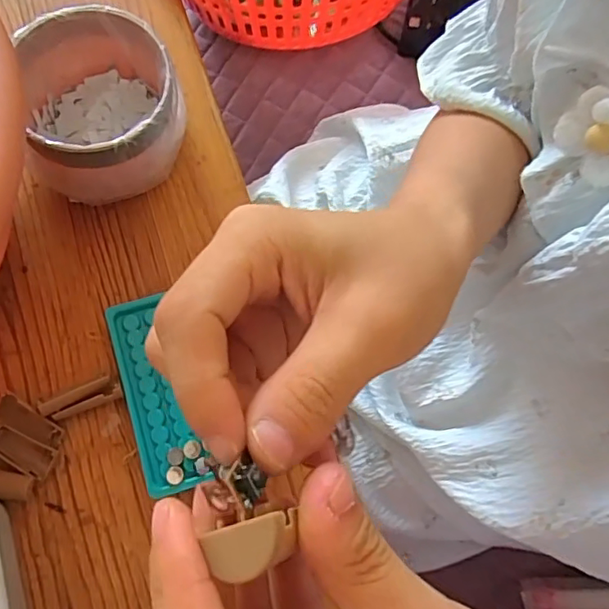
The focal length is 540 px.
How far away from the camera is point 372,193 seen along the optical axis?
0.418 meters

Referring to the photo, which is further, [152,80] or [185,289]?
[152,80]

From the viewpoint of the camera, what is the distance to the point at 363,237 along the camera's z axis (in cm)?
16.0

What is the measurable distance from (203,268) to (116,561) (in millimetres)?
291

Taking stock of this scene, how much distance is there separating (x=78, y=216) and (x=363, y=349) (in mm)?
328

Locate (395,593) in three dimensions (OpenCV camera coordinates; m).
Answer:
(0.019, 0.064, 0.131)

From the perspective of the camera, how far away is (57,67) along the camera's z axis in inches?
14.89

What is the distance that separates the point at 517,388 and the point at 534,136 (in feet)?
0.505

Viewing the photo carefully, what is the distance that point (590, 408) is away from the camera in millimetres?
309

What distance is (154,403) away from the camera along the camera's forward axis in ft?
1.206

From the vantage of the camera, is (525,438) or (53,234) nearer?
(525,438)

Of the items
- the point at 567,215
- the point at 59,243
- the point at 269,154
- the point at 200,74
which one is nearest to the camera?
the point at 567,215

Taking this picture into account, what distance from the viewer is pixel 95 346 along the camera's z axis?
0.376 meters

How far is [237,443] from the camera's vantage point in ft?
0.425

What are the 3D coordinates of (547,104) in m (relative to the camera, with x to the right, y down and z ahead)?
(0.112, -0.096, 0.273)

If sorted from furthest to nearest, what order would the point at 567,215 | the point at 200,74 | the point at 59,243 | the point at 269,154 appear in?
the point at 269,154, the point at 200,74, the point at 59,243, the point at 567,215

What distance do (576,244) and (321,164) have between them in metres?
0.274

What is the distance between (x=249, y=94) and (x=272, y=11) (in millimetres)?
100

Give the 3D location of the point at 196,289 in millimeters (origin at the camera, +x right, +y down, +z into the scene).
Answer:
(-28, -4, 133)

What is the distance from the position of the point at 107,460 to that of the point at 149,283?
12.9 centimetres

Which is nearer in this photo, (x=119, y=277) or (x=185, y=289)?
(x=185, y=289)

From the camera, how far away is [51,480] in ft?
1.154

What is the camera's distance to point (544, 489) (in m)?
0.322
